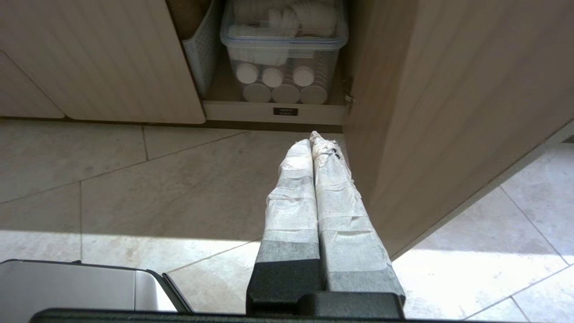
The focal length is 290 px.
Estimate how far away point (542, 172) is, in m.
0.863
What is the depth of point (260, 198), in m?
0.783
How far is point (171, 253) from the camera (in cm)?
70.4
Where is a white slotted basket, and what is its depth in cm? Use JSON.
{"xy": [202, 46], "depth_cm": 76.1}
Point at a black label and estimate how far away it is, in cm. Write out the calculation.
Position in the image: (280, 111)
Edges: (273, 111), (297, 112)
Apparent size = sqrt((297 - 273)^2 + (112 - 111)^2) = 24 px
Actual size: about 6.9 cm
Distance = focal length * actual size / apparent size = 290 * 6.9 / 24 = 83.4 cm
